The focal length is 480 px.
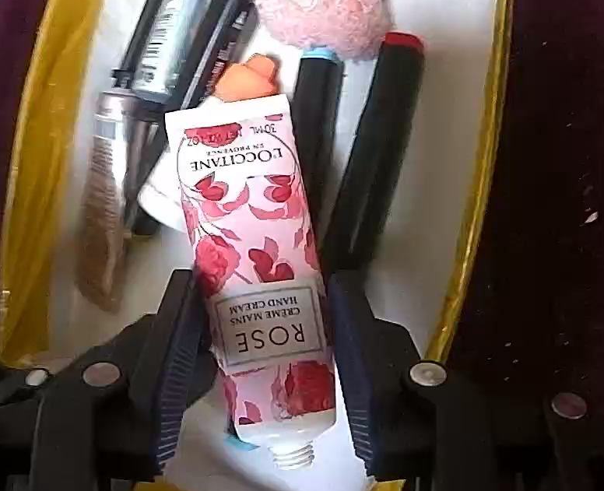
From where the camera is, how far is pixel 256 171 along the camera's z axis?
0.417ft

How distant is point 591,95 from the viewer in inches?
5.14

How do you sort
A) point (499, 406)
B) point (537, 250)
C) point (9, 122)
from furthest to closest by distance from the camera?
point (9, 122) → point (537, 250) → point (499, 406)

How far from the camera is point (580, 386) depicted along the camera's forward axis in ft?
0.442

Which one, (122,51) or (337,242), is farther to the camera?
(122,51)

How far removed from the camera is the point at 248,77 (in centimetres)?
16.1

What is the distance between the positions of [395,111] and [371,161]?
0.017 metres

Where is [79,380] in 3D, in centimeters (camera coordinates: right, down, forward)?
(-3.9, 2.6, 7.7)

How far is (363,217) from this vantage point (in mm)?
147

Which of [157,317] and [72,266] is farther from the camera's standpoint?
[72,266]

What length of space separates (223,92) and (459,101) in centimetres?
8.2

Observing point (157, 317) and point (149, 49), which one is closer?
point (157, 317)

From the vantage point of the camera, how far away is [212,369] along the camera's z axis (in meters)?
0.140

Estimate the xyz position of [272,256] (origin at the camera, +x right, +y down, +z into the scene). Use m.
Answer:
(-0.008, 0.003, 0.124)

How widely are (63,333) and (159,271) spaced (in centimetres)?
7.8

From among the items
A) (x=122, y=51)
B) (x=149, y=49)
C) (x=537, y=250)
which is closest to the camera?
(x=537, y=250)

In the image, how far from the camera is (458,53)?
140mm

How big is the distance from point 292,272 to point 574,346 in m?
0.096

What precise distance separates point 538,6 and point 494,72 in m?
0.064

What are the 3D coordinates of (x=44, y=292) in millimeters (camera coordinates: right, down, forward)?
(-127, 28, 215)

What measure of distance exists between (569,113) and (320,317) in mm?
102

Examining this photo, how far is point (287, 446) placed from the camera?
114mm

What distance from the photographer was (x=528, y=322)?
0.143m
